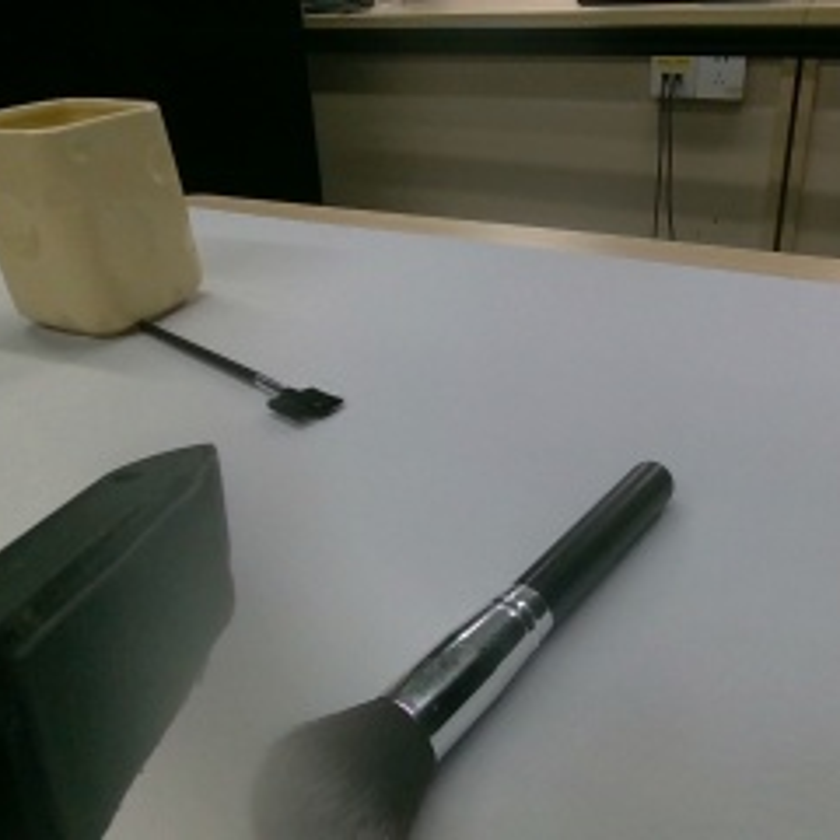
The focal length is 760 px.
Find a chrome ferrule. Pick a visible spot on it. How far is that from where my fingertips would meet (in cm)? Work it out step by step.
Where the fingertips would meet: at (587, 463), depth ≈ 11.2 cm
Chrome ferrule: at (449, 691), depth ≈ 18.6 cm
Ahead = object depth - fingertip depth = 18.6 - 11.2 = 7.4 cm
Right of the fingertips ≈ -2.8 cm
Down from the fingertips ≈ 6.0 cm
Distance = sqrt(ahead^2 + right^2 + down^2) = sqrt(7.4^2 + (-2.8)^2 + 6.0^2) = 9.9 cm
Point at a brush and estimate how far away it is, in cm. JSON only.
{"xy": [351, 764], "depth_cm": 16.0}
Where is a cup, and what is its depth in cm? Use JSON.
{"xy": [68, 169], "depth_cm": 36.0}
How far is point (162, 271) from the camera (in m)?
0.417
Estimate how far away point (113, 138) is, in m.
0.374
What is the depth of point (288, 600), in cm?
23.5
